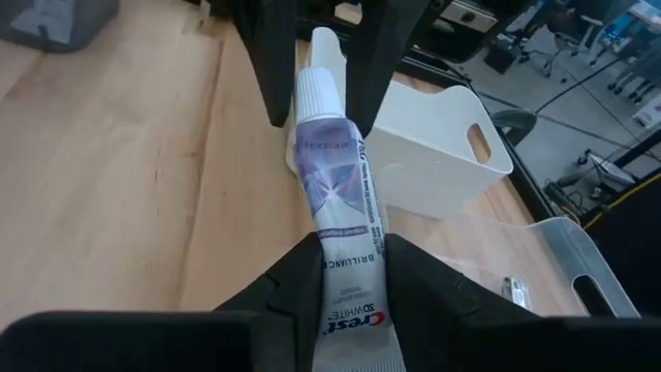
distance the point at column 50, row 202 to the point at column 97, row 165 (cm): 4
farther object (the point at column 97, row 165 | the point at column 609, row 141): point at column 609, row 141
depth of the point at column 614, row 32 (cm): 400
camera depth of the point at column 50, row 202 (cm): 20
